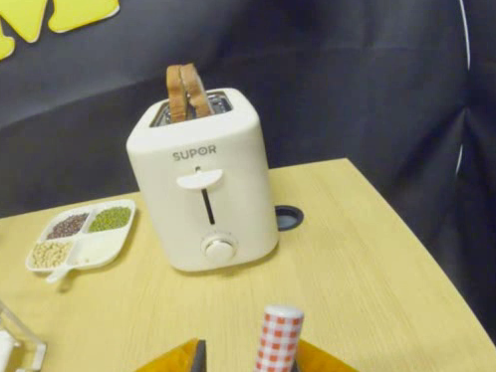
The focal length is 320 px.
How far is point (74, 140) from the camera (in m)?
0.555
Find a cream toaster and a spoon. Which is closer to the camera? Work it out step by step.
Cream toaster: at (198, 157), depth: about 25.8 cm
Spoon: at (278, 351), depth: about 8.9 cm
Depths: 8.9 < 25.8
Closer to the camera: spoon
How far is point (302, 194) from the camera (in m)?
0.455
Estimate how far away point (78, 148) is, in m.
0.565
